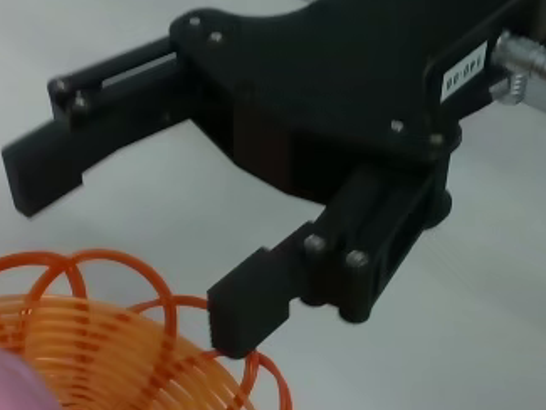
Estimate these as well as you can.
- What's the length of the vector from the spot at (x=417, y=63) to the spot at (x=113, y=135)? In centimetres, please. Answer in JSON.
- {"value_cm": 7.4}
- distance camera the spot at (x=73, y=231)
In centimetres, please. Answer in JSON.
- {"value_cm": 40.2}
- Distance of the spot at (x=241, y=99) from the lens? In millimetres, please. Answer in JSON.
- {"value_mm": 229}
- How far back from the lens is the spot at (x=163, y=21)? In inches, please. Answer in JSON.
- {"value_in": 26.1}
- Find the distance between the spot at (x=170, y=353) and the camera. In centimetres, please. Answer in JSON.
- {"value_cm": 31.4}
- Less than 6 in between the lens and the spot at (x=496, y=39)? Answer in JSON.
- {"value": false}
